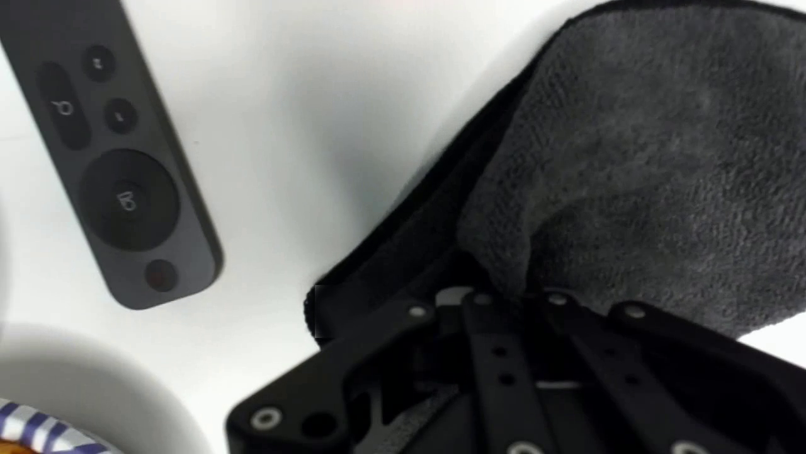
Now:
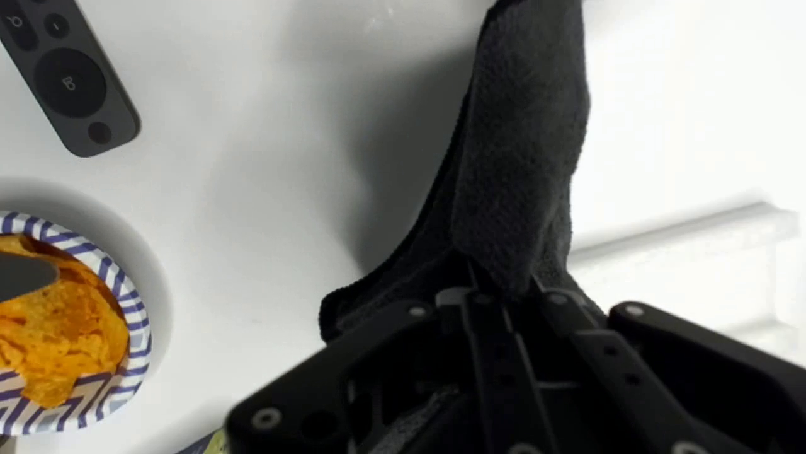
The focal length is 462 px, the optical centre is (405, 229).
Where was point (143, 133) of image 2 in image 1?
[225, 278]
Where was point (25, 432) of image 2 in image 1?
out of view
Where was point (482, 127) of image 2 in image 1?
moved
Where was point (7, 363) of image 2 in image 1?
out of view
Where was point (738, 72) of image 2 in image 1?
out of view
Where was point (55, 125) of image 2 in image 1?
[99, 259]
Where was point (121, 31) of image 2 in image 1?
[213, 125]
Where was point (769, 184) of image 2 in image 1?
out of view
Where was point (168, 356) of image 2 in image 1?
out of view
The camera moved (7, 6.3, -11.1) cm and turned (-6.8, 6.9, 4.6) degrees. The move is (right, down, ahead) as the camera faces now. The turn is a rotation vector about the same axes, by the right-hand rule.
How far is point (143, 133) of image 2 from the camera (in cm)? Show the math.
In image 1: (225, 278)
Lens distortion: small
Corrected for the turn = (225, 278) rotated by (6.8, -6.9, -4.6) degrees = (162, 241)
Parallax in y = 241 − 133 = 108 px
Pixels from centre = 241 − 229 = 12 px
Depth = (focal length × move down − pixels from centre × move ahead) / parallax = (462 × 6.3 − 12 × (-11.1)) / 108 = (2910.6 − (-133.2)) / 108 = 3043.8 / 108 = 28.2 cm
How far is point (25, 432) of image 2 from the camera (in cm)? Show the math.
In image 1: out of view, so can't triangulate
Estimated depth ≈ 29.7 cm
